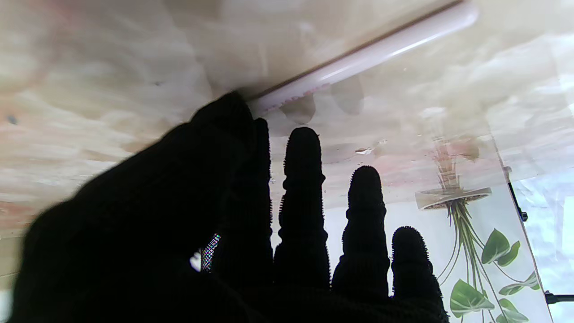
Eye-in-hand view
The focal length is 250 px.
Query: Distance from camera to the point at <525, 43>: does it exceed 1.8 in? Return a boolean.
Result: True
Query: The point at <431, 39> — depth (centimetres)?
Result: 7.7 cm.
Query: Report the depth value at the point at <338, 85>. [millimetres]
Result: 96 mm.
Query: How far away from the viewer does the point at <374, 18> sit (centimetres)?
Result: 6.8 cm.
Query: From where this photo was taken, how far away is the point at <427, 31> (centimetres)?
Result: 7.4 cm.
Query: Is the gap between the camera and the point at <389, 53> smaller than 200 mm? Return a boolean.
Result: True
